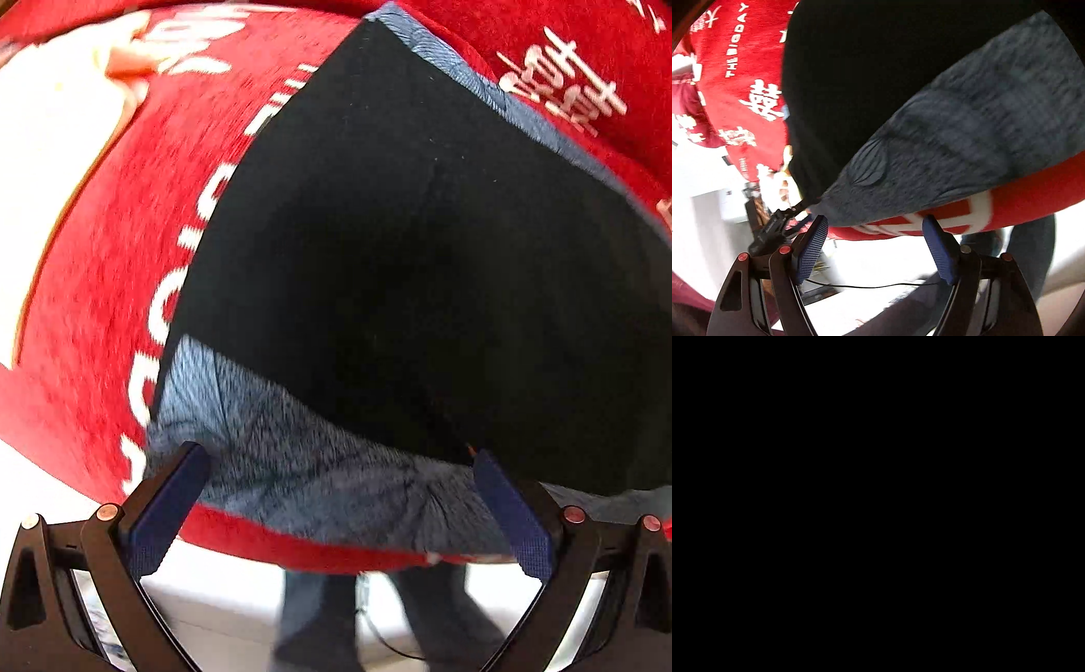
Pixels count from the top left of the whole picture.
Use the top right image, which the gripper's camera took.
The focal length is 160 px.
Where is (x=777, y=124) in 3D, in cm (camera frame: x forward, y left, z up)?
(57.4, 42.3, 22.4)

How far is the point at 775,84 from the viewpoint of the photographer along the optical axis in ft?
1.300

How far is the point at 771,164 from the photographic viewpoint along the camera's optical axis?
41.14 inches

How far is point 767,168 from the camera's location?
1.067 m

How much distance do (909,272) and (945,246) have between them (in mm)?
997

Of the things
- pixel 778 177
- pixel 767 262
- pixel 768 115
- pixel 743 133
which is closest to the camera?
pixel 767 262

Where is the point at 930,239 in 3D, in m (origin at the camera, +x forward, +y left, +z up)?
(0.091, -0.036, -0.040)

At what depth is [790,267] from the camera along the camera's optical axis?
0.060 meters

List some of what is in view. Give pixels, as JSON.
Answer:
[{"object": "thin black cable", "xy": [865, 287]}]

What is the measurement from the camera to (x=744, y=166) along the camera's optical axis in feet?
3.263

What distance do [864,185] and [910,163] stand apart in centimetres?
3.8

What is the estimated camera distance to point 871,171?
0.273 feet

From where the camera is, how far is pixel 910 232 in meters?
0.152

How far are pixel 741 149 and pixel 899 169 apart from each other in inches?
47.08

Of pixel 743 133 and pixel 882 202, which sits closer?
pixel 882 202

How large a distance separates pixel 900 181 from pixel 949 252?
0.045 meters

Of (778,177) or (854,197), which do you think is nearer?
(854,197)

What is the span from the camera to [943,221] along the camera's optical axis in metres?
0.100
